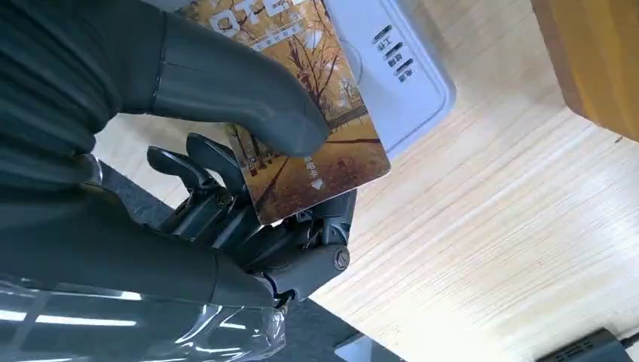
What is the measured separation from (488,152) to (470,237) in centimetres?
7.1

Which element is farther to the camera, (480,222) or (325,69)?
(480,222)

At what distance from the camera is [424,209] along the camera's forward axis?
0.227m

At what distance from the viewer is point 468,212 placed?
231mm

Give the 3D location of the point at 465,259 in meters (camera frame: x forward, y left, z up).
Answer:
(0.255, -0.114, -0.060)

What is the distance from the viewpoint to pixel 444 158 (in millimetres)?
208

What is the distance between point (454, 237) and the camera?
0.796ft

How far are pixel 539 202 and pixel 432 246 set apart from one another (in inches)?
3.23

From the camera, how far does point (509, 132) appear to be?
202 millimetres

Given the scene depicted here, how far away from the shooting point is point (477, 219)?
23.5 centimetres

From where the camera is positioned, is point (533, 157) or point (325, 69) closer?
point (325, 69)

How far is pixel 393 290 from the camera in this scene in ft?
0.875

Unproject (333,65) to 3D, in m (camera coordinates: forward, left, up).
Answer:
(0.123, -0.005, 0.044)

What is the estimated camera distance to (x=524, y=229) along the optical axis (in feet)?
0.801

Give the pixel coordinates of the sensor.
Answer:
(392, 68)

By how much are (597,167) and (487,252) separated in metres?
0.093
